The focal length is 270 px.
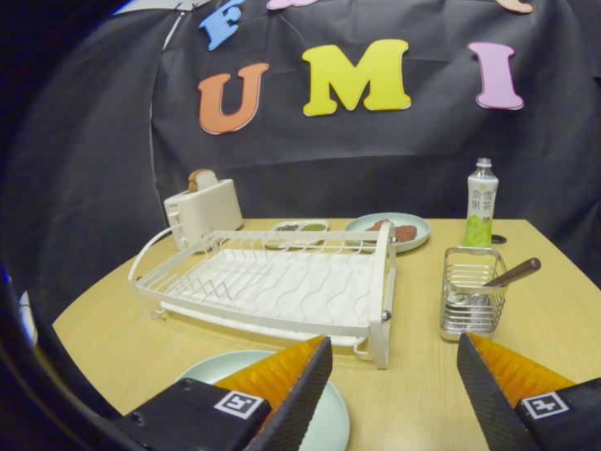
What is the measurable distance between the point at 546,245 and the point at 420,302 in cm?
36.9

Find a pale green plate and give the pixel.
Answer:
(321, 434)

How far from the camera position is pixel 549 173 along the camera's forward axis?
1.757ft

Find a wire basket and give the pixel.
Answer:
[473, 303]

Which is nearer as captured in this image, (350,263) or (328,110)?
(350,263)

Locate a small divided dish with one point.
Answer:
(300, 227)

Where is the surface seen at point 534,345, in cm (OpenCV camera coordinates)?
(25.2, 16.5, 18.3)

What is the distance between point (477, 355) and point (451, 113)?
79.4cm

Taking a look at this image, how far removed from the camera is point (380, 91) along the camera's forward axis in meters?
0.697

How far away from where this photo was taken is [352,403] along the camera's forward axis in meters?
0.194

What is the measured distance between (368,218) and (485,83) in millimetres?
612

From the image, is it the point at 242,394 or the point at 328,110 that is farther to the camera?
the point at 328,110

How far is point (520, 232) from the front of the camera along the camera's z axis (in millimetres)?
489

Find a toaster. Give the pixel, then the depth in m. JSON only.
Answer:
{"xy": [204, 213], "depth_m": 0.643}

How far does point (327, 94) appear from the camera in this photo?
0.759 m

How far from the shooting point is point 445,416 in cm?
14.7

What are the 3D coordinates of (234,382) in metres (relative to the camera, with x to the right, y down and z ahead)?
(-0.037, 0.074, 0.093)

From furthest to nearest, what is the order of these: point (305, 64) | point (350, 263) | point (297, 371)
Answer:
point (305, 64) → point (350, 263) → point (297, 371)

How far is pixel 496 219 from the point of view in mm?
605

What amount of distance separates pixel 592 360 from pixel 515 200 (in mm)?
683

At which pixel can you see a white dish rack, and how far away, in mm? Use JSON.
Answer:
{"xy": [276, 283], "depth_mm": 447}

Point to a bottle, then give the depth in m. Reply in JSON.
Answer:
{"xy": [481, 204], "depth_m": 0.402}

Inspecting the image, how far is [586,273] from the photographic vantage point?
487mm
